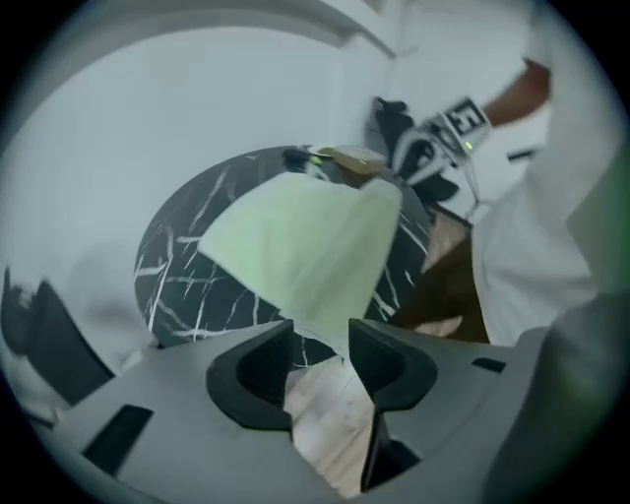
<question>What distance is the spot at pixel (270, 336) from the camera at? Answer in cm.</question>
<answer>6.8</answer>
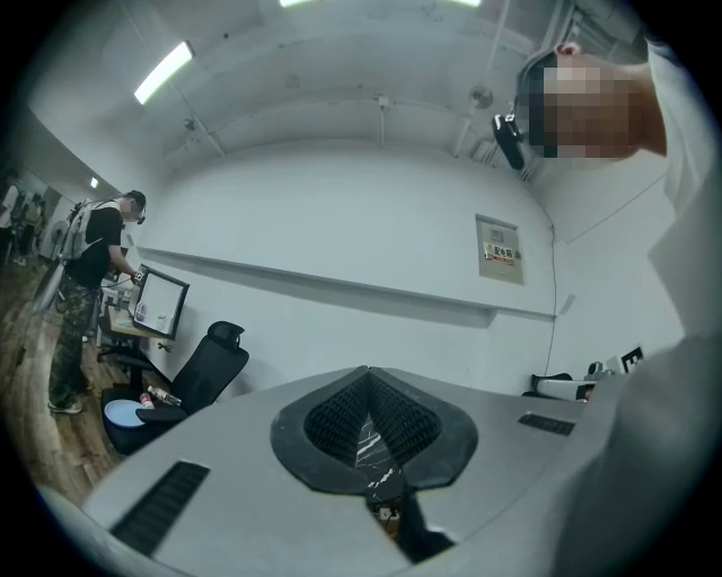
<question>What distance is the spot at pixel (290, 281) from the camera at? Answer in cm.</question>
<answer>128.4</answer>
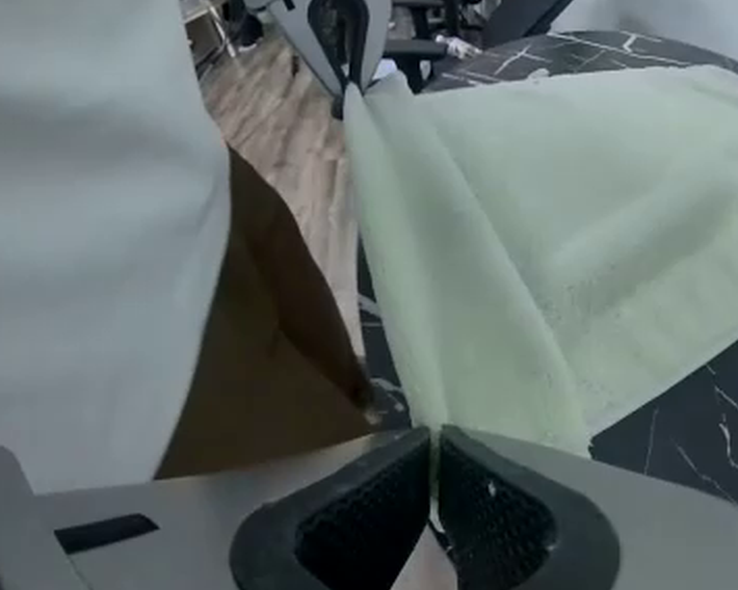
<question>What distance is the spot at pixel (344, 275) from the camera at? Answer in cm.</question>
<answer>112.7</answer>
